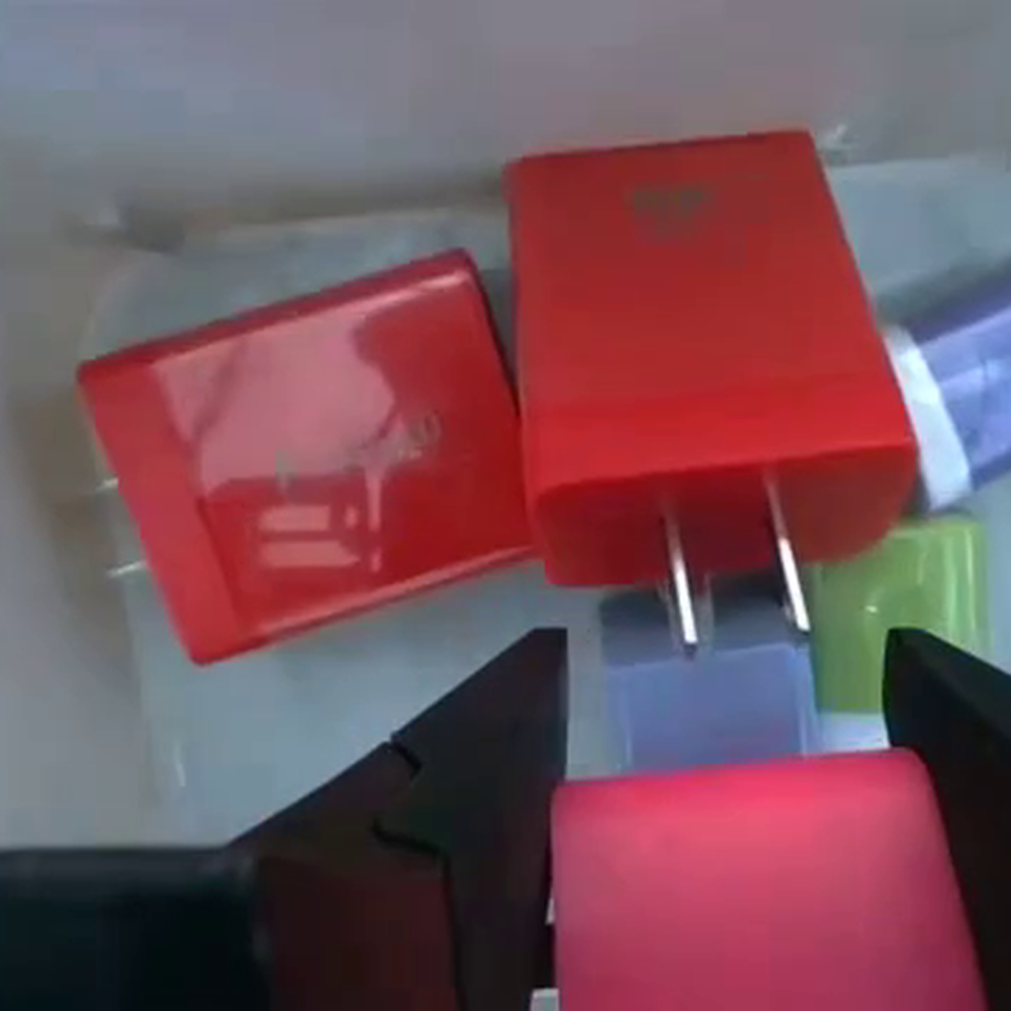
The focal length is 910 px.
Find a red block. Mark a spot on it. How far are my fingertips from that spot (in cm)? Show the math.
Where the fingertips would meet: pixel (727, 664), depth ≈ 10.9 cm
Red block: pixel (307, 425), depth ≈ 13.5 cm
Ahead = object depth - fingertip depth = 13.5 - 10.9 = 2.6 cm
Right of the fingertips ≈ -6.0 cm
Down from the fingertips ≈ -3.1 cm
Total distance = √(ahead² + right² + down²) = √(2.6² + (-6.0)² + (-3.1)²) = 7.2 cm
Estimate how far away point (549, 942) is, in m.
0.087
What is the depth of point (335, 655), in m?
0.163
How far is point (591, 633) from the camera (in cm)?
16.6
